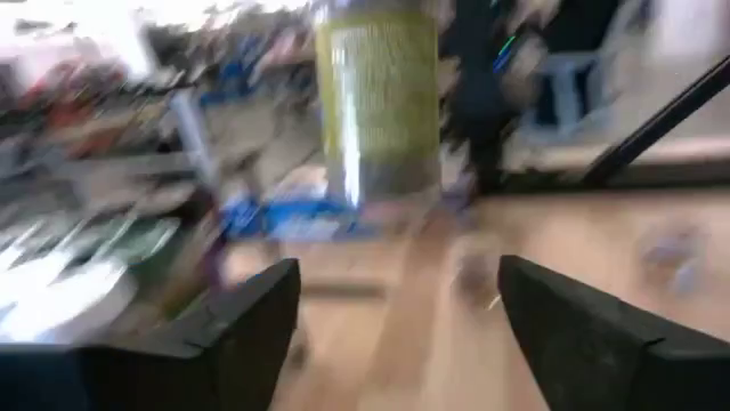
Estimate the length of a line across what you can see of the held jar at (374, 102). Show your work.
Real size ≈ 3.9 cm
Endpoints: (321, 107), (439, 98)
Size in pixels = √((439 − 321)² + (107 − 98)²) = 118 px
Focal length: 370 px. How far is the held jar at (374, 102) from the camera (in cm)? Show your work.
Depth = focal length × real size / size in pixels = 370 × 3.9 / 118 = 12.2 cm
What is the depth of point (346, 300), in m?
0.374
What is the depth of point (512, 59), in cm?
43.7
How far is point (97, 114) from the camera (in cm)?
284.5
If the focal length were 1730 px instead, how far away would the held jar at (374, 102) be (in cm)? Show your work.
Depth = focal length × real size / size in pixels = 1730 × 3.9 / 118 = 57.2 cm
